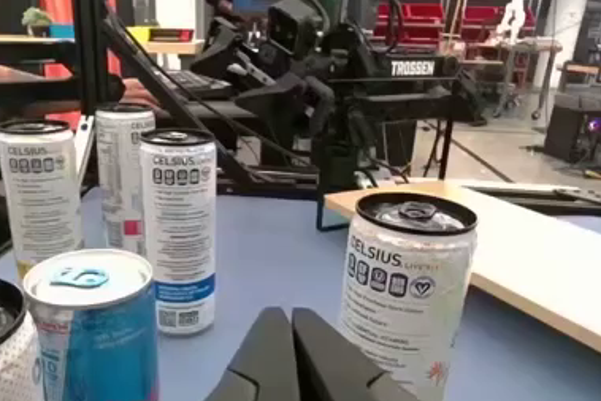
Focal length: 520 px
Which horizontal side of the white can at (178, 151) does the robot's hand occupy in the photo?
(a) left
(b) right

b

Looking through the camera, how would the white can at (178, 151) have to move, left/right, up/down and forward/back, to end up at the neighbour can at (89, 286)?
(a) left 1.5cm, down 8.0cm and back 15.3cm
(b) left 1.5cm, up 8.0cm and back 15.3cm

a

